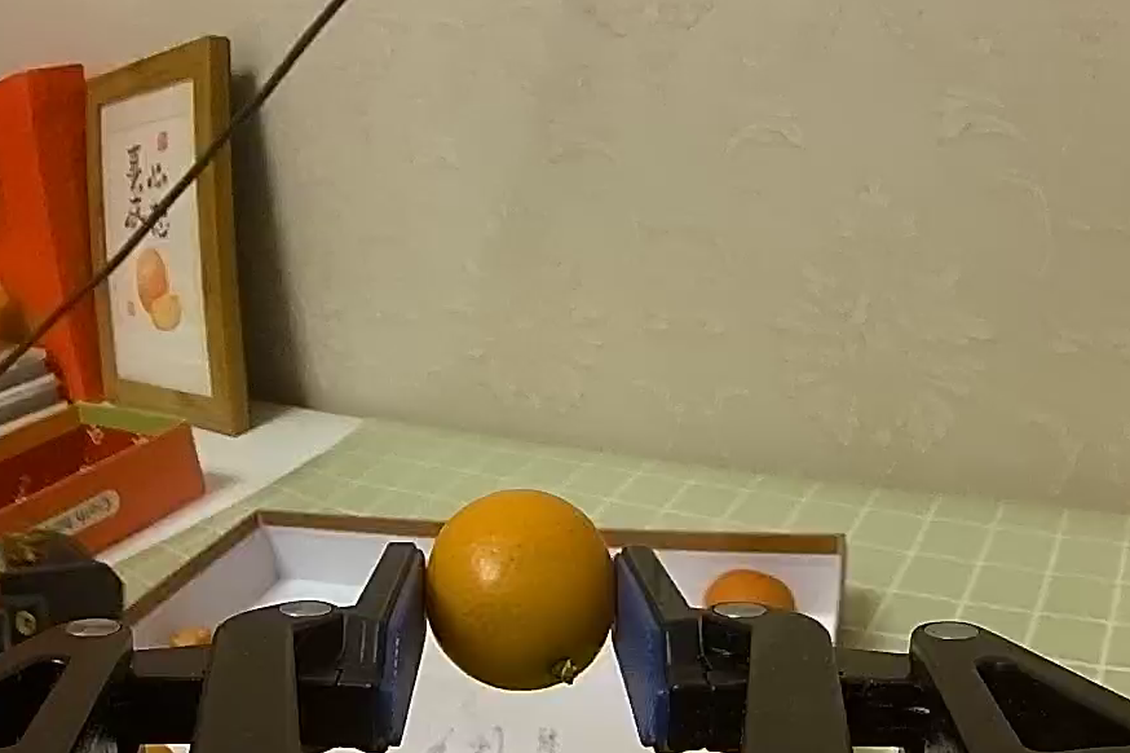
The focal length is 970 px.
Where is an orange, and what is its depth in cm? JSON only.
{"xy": [517, 571], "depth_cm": 12.8}
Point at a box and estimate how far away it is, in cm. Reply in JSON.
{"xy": [79, 478], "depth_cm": 60.3}
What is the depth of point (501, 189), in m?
0.687
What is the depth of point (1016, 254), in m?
0.484
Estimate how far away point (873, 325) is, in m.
0.549
